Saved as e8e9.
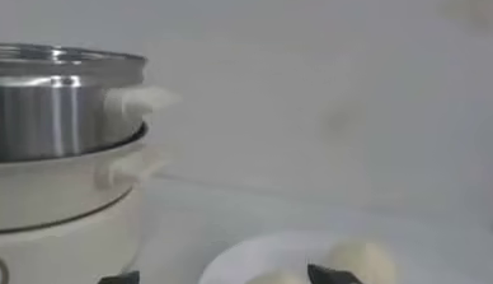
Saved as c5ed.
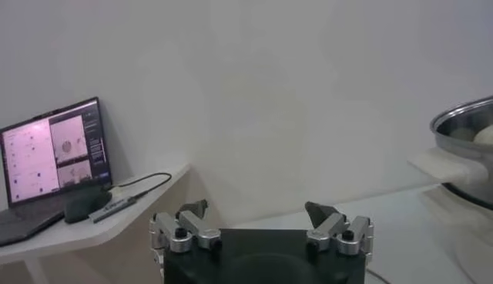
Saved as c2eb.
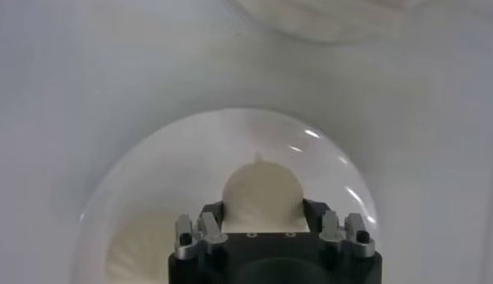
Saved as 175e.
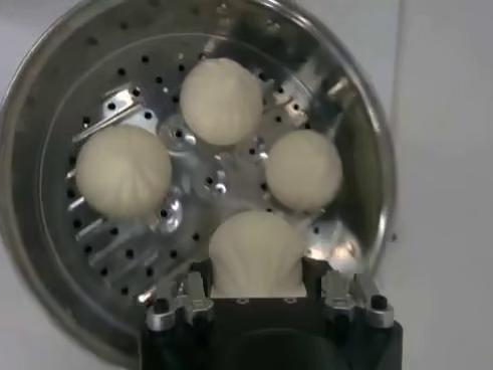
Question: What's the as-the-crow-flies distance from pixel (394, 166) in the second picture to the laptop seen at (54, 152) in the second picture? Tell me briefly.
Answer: approx 96 cm

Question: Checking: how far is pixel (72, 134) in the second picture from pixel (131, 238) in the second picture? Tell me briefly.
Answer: Best guess: 37 cm.

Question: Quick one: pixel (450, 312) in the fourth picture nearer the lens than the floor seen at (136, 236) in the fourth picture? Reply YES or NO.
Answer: NO

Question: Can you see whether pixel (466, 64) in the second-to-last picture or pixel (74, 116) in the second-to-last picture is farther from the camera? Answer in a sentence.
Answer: The farther one is pixel (466, 64) in the second-to-last picture.

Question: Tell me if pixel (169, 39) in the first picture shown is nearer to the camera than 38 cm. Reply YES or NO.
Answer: NO

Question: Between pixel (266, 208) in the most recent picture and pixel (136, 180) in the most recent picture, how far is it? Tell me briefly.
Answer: 13 cm

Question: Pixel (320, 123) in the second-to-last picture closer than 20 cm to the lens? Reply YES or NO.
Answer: NO

